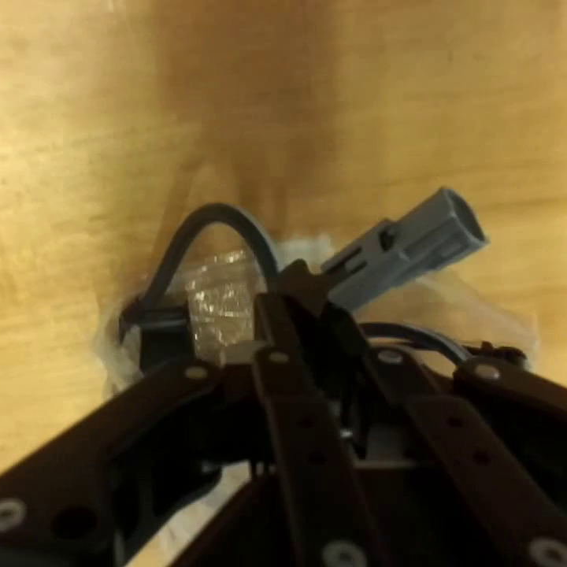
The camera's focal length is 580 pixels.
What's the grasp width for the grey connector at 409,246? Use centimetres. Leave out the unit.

1.8

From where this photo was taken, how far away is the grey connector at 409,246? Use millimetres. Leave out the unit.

150

